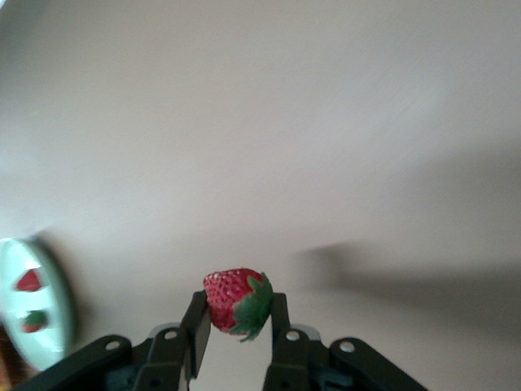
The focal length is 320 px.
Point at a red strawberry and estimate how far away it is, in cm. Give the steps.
Pixel: (239, 293)
Edges: (234, 269), (248, 339)
Size in the image = √((248 - 234)² + (339 - 269)²) = 71 px
Physical size ≈ 3.3 cm
Distance from the camera = focal length · physical size / size in the image = 320 · 3.3 / 71 = 14.9 cm
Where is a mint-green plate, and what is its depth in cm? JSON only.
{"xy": [42, 348], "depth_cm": 46.8}
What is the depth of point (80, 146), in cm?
34.8
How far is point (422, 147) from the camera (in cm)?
16.3
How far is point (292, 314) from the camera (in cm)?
22.6
